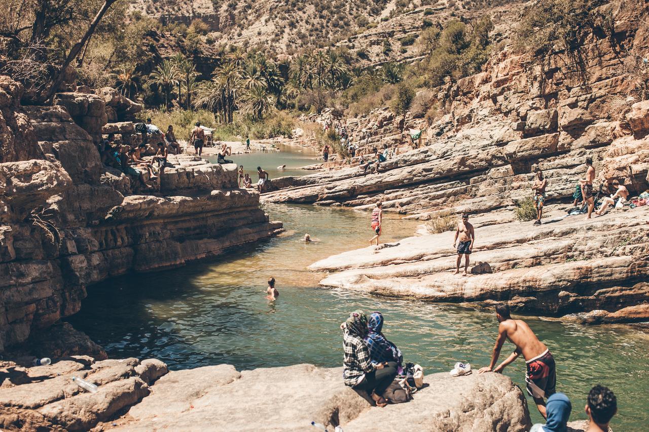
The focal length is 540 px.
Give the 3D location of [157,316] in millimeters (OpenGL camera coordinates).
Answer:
(-4742, -2850, -15422)

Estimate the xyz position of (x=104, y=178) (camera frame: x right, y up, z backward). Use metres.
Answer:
(-7.29, 1.26, -17.97)

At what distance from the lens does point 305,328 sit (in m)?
14.3

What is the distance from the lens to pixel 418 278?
55.1 ft

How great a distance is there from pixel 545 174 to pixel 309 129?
50883mm

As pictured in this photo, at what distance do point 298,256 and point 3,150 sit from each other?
39.2 ft

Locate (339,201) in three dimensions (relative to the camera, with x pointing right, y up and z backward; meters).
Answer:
(0.94, 0.89, -34.00)

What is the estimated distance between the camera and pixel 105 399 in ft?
26.6

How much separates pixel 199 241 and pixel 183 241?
0.60 metres

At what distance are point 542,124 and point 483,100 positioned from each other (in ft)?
32.1

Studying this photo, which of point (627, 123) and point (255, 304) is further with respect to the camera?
point (627, 123)

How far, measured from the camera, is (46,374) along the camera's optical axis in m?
9.33

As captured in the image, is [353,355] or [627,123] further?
[627,123]

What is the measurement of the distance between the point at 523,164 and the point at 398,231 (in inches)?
305

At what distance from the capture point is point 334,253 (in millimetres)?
21797

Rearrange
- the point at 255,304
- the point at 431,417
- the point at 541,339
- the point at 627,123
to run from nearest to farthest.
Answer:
the point at 431,417
the point at 541,339
the point at 255,304
the point at 627,123

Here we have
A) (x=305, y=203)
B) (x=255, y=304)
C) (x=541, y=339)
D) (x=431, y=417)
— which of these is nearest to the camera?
(x=431, y=417)

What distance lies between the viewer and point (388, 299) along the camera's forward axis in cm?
1638

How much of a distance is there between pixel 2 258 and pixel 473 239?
1164 centimetres

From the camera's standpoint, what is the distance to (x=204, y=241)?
21.7 m

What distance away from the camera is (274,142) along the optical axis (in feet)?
232

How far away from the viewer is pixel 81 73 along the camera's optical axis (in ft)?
89.6

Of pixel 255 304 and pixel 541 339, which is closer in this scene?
pixel 541 339
